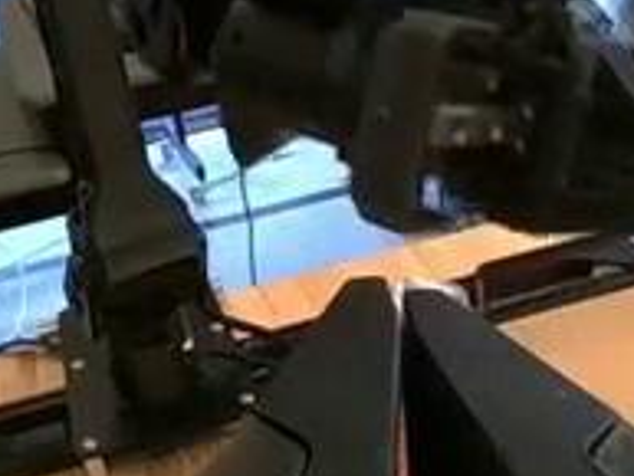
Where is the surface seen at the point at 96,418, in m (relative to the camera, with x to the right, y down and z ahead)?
(-0.147, 0.119, 0.726)

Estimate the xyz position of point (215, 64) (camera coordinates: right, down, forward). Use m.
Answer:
(-0.037, -0.064, 0.382)

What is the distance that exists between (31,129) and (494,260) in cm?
55.8

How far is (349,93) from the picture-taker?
1.140ft

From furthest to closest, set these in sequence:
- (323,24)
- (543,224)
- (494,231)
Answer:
(494,231) → (323,24) → (543,224)

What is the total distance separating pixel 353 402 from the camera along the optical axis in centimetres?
7.8

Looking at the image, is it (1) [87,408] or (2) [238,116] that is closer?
(2) [238,116]

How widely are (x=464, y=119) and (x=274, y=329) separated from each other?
0.540m

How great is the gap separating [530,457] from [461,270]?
816 mm

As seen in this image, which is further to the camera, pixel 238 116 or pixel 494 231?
pixel 494 231

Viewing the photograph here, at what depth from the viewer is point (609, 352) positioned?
0.485 m

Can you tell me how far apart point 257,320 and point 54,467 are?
8.12 inches

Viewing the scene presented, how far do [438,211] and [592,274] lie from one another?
0.552m

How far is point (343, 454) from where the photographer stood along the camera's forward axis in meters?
0.070

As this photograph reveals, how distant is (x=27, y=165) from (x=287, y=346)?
43.8 cm

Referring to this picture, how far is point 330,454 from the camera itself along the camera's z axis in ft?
0.229

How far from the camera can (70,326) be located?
0.838 meters

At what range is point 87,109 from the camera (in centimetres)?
64.1

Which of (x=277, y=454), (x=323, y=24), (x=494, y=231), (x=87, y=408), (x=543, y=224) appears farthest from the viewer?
(x=494, y=231)

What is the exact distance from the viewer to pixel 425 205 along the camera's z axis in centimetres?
27.8

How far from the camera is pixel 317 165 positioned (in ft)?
10.983

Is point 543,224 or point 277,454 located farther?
point 543,224

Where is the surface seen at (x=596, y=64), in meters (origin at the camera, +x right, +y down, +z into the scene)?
(0.079, -0.050, 0.297)
